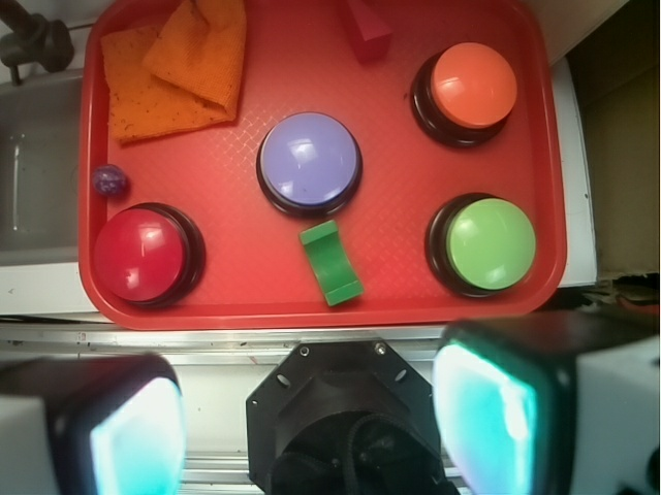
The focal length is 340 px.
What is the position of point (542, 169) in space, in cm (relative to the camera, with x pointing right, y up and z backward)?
(20.0, 7.2, -28.6)

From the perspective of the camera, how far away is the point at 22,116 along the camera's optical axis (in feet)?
1.08

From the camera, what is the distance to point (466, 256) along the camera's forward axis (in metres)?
0.26

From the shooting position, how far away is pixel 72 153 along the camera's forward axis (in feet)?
1.17

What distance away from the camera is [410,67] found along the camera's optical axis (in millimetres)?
295

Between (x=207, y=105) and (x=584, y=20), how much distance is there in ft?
1.04

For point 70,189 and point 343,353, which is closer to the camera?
point 343,353

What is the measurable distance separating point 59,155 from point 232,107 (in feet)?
0.74

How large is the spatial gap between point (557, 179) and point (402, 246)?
145mm

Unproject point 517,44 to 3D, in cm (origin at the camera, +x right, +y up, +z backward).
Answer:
(18.9, 19.3, -29.6)

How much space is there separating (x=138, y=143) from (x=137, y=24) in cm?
11.3

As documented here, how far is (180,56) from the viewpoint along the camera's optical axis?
266 millimetres

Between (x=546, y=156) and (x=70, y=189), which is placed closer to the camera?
(x=546, y=156)

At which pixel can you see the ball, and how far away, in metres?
(109, 180), 0.268 metres

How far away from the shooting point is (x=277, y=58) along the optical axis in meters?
0.29

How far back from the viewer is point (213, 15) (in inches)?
10.74

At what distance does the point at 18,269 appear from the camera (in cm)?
29.2

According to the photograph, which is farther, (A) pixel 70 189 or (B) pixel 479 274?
(A) pixel 70 189
